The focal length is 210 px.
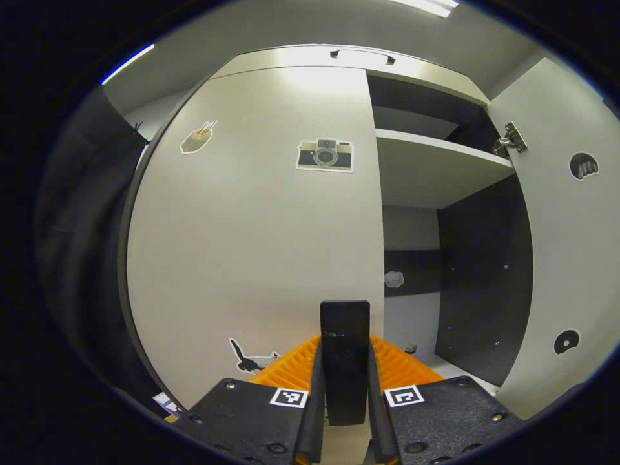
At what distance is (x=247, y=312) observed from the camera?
14.8 centimetres

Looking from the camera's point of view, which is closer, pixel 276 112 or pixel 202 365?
pixel 202 365

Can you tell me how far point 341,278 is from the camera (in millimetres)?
149

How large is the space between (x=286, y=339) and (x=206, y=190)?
15.7 centimetres

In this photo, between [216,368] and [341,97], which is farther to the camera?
[341,97]

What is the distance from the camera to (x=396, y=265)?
0.448 meters

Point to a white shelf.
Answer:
(436,171)

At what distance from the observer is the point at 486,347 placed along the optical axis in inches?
8.70

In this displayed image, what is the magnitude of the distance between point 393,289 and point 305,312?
36.5 cm

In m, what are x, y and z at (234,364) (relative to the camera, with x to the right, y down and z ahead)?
(-0.074, 0.131, 0.141)

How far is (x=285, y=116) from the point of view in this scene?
0.595 ft

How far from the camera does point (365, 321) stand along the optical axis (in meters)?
0.113

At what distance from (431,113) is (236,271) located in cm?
43.8

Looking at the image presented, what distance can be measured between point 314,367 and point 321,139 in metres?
0.198

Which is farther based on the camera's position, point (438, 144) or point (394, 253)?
point (394, 253)

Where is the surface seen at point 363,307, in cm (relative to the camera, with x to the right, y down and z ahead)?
(3.1, 5.3, 11.6)

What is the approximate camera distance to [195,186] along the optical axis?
169 mm

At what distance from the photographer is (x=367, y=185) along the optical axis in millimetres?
162
